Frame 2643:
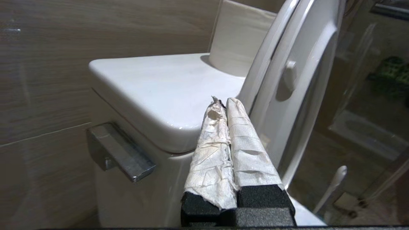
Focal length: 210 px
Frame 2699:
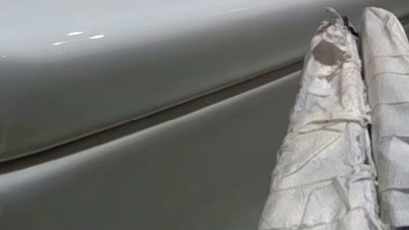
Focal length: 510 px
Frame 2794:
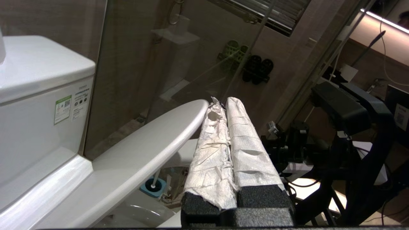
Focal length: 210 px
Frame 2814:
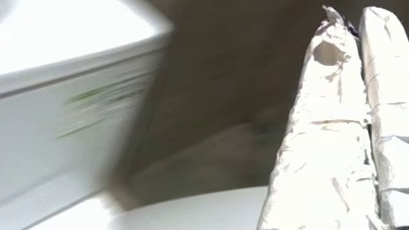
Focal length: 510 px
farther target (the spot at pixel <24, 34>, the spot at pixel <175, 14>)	The spot at pixel <175, 14>.
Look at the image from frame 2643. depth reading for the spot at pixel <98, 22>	12.8 in.
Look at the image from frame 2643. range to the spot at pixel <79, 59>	13.0 in.
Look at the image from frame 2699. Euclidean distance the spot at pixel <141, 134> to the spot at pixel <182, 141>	0.8 in.
